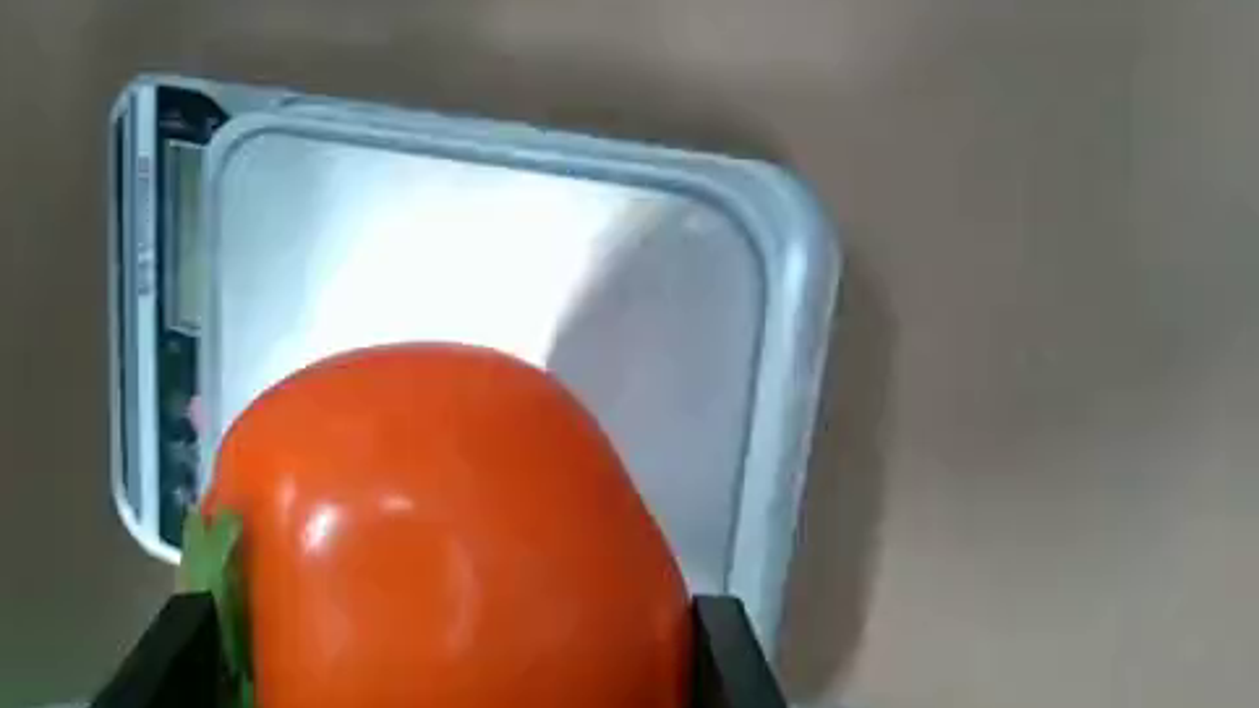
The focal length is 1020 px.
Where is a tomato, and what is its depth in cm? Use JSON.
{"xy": [471, 602], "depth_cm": 11.9}
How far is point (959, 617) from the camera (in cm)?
21.9
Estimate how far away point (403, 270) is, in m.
0.220
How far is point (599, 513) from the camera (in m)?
0.130
